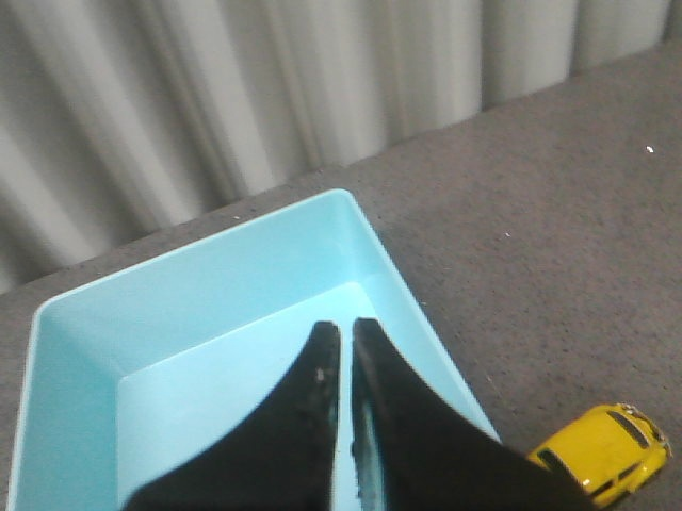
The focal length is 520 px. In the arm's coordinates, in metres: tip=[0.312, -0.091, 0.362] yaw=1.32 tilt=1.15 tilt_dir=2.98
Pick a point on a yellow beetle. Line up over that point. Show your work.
Yellow beetle: pixel (612, 447)
Going straight down, the gripper lands: below the image
Offset right in the image ≈ 0.125 m
Offset up in the image ≈ 0.070 m
Image right, in the arm's axes = (cos(yaw), sin(yaw)) = (cos(1.32), sin(1.32)) = (0.248, 0.969)
Image up, in the arm's axes = (-sin(yaw), cos(yaw)) = (-0.969, 0.248)
Move = offset right · image right + offset up · image up = 0.125 · (0.248, 0.969) + 0.070 · (-0.969, 0.248) = (-0.037, 0.138) m
Target = tip + move = (0.312, -0.091) + (-0.037, 0.138) = (0.275, 0.047) m
Distance to move = √((-0.037)² + 0.138²) = 0.143 m
Lined up already (within 0.02 m)? 0.143 ≥ 0.02, so no
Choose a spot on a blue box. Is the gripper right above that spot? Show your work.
Blue box: pixel (152, 357)
Going straight down, the gripper lands: below the image
Offset right in the image ≈ -0.195 m
Offset up in the image ≈ 0.176 m
Image right, in the arm's axes = (cos(yaw), sin(yaw)) = (cos(1.32), sin(1.32)) = (0.248, 0.969)
Image up, in the arm's axes = (-sin(yaw), cos(yaw)) = (-0.969, 0.248)
Move = offset right · image right + offset up · image up = -0.195 · (0.248, 0.969) + 0.176 · (-0.969, 0.248) = (-0.219, -0.145) m
Target = tip + move = (0.312, -0.091) + (-0.219, -0.145) = (0.093, -0.236) m
Distance to move = √((-0.219)² + (-0.145)²) = 0.263 m
Lined up (within 0.02 m)? 0.263 ≥ 0.02, so no
